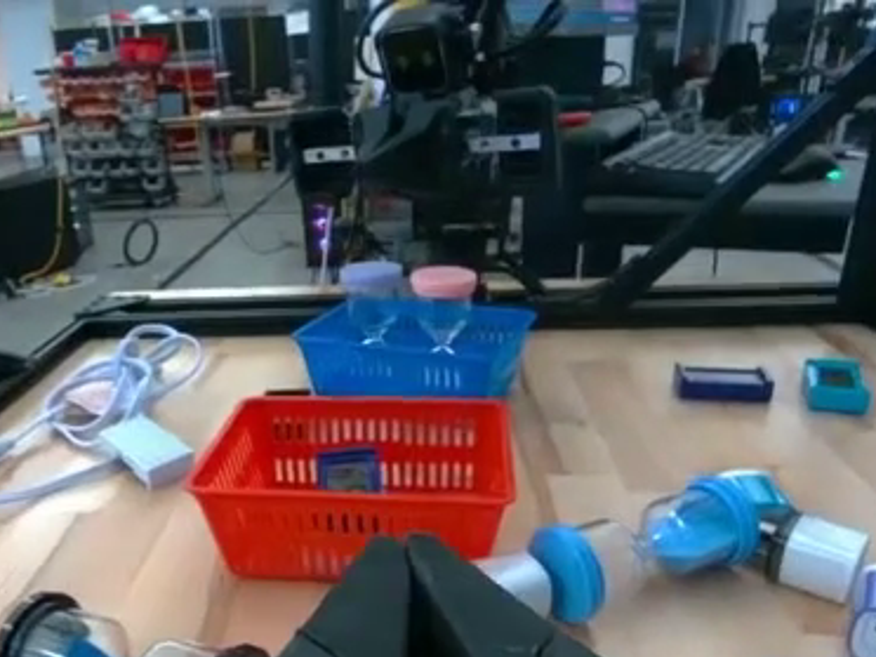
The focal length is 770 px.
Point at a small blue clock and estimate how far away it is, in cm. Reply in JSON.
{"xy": [837, 392], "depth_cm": 51.7}
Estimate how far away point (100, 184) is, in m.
5.202
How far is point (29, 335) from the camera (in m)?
3.600
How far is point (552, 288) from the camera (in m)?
0.800
